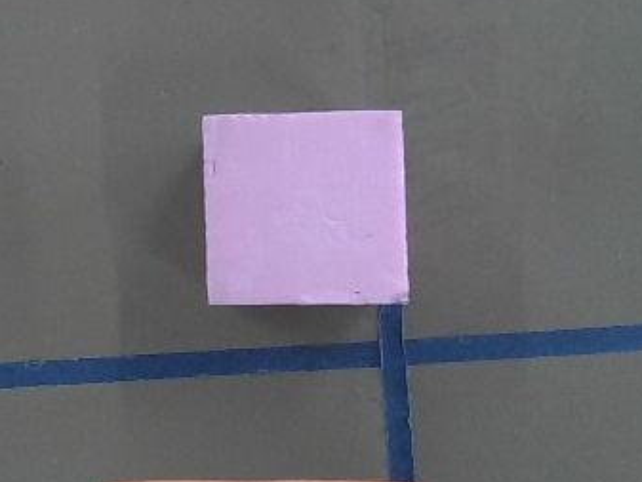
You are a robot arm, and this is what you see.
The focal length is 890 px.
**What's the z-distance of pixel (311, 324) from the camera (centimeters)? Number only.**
33.2

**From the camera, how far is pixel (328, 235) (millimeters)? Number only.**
274

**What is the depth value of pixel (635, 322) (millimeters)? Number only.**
345

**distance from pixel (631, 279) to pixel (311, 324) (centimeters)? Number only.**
11.9

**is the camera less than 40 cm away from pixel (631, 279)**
yep

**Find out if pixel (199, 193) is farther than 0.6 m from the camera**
nope

